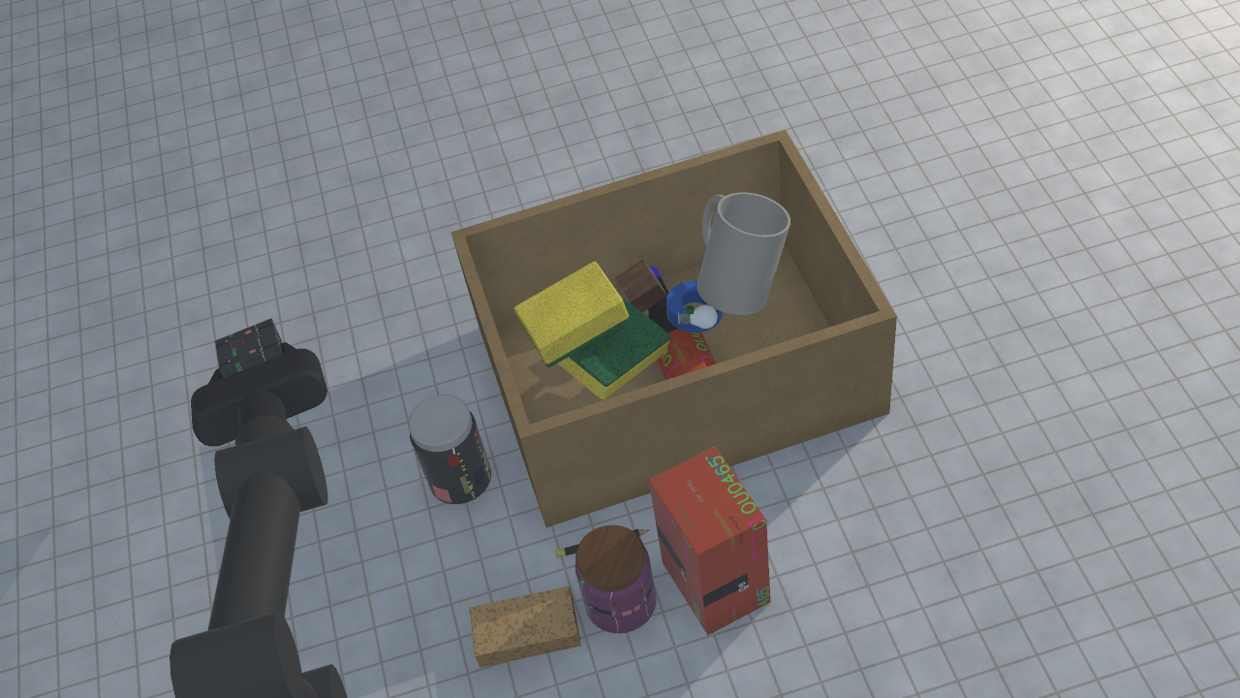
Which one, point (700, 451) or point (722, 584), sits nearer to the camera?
point (722, 584)

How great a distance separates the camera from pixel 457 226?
179.8 centimetres

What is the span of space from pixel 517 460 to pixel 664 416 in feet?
0.73

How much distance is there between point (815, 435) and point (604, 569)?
0.32 metres

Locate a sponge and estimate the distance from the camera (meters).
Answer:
(618,354), 1.512 meters

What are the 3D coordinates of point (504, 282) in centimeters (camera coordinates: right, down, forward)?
(-13.5, -7.7, 162.4)

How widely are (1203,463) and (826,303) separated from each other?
1.433ft

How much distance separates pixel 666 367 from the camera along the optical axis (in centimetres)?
155.9

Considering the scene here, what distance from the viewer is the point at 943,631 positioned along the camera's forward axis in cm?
138.0

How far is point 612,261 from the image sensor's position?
65.12 inches

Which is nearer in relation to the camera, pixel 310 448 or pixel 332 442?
pixel 310 448

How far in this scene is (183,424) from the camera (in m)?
1.65

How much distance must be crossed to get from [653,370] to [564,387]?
10.5 cm

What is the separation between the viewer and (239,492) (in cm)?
118.9

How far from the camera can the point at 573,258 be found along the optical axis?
1.63 metres

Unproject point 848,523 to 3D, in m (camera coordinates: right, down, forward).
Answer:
(0.240, 0.183, 1.467)

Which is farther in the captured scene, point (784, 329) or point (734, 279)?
point (784, 329)

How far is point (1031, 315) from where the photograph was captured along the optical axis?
1610mm
